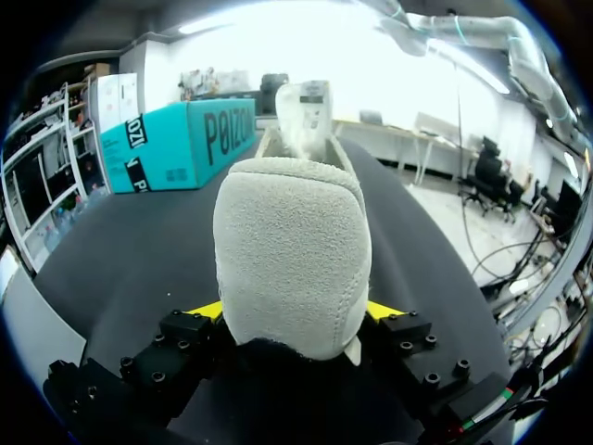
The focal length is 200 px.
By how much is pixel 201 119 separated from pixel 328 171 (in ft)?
1.063

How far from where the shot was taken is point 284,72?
219.7cm

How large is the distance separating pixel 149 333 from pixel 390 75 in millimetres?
3509

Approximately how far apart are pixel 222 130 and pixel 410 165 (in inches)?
133.81

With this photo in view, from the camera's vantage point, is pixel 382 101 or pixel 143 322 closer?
pixel 143 322

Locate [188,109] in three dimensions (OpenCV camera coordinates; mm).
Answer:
(-169, -183, 230)

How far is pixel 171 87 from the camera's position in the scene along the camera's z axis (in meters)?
2.267

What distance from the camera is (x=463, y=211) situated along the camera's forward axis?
194.3 centimetres

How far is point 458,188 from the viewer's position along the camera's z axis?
2.636 metres

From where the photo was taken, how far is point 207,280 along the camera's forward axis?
0.160m

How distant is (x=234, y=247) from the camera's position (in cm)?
6.2

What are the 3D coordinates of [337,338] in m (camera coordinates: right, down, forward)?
(0.015, 0.041, 0.063)

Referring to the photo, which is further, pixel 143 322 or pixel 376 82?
pixel 376 82

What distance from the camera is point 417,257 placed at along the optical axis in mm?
193

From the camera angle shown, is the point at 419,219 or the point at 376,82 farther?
the point at 376,82

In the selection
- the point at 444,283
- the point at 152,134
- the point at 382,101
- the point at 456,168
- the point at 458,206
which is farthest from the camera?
the point at 456,168

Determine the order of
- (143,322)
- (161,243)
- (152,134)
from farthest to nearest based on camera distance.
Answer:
(152,134) → (161,243) → (143,322)

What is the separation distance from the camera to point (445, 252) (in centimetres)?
19.9

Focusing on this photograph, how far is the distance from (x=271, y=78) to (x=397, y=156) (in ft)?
7.520

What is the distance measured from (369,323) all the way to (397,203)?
27.2cm

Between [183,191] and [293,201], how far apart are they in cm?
32.7

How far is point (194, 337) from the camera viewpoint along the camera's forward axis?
58mm

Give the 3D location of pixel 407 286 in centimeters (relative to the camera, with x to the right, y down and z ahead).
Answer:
(10.5, 5.6, 16.0)
